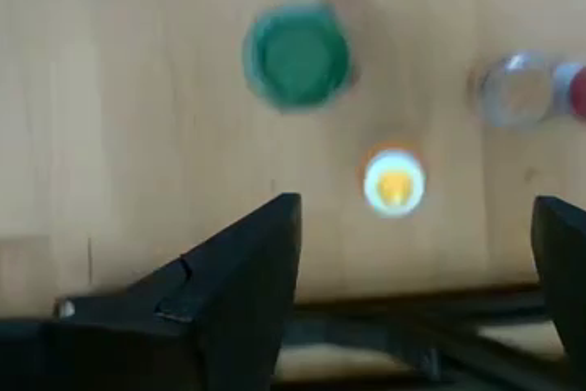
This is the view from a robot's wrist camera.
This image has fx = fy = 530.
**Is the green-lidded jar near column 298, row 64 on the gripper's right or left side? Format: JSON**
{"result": "left"}

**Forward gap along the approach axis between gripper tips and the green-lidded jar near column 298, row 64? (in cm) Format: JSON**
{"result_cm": 11.5}

